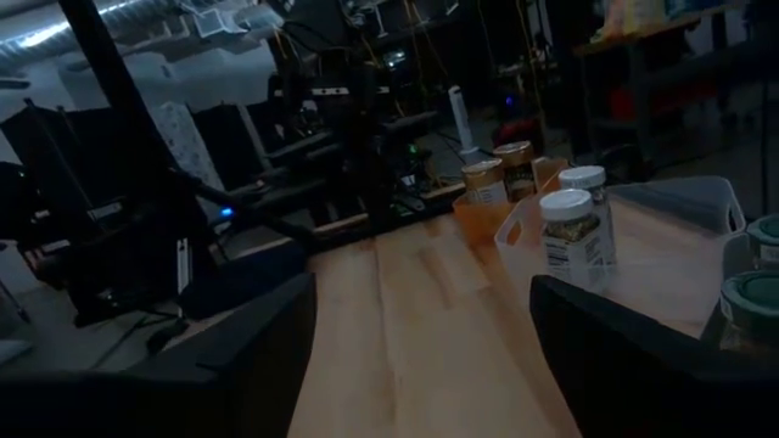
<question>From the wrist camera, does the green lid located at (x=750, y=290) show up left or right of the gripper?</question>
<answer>Pretty sure it's right.</answer>
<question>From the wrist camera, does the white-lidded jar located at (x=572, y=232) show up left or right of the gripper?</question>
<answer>Pretty sure it's right.</answer>
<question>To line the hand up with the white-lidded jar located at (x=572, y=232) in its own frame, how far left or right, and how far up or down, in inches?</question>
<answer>Go 5.8 inches right and 3.0 inches down.</answer>
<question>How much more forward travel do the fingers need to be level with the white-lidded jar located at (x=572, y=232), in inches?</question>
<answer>The white-lidded jar located at (x=572, y=232): 8.9 inches.</answer>
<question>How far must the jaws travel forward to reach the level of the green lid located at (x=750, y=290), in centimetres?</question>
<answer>7.0 centimetres.</answer>
